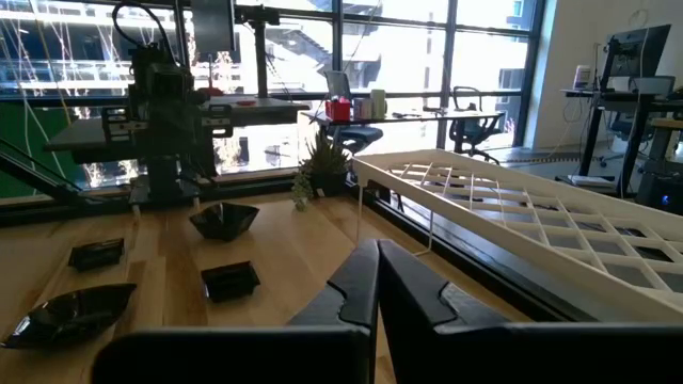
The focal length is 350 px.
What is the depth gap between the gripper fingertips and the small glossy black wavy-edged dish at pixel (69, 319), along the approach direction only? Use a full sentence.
The small glossy black wavy-edged dish at pixel (69, 319) lies ahead of the gripper tips, along the gripper axis, by 0.191 m.
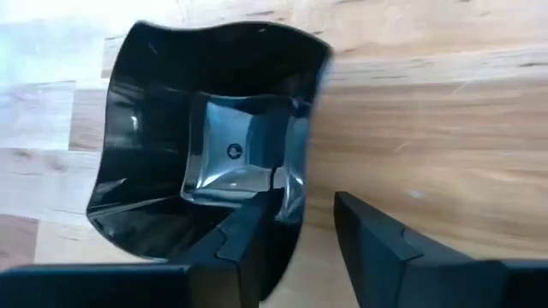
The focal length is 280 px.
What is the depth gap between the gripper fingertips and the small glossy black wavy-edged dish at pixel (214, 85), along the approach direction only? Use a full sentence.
The small glossy black wavy-edged dish at pixel (214, 85) lies ahead of the gripper tips, along the gripper axis, by 0.042 m.
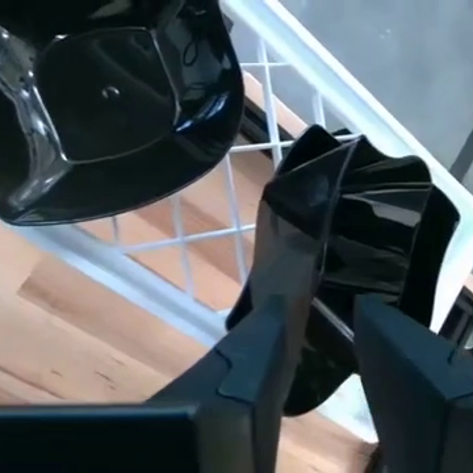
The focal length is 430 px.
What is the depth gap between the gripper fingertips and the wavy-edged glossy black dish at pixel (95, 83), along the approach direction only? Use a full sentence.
The wavy-edged glossy black dish at pixel (95, 83) lies ahead of the gripper tips, along the gripper axis, by 0.062 m.
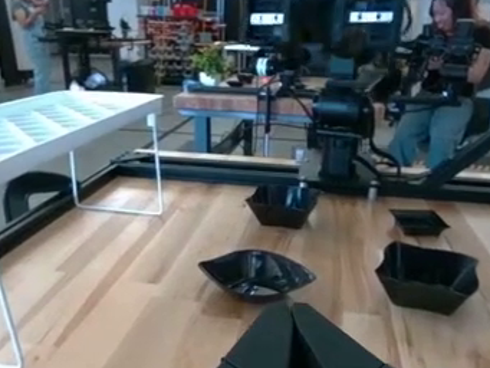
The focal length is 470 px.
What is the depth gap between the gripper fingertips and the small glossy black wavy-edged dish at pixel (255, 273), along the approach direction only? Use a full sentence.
The small glossy black wavy-edged dish at pixel (255, 273) lies ahead of the gripper tips, along the gripper axis, by 0.334 m.
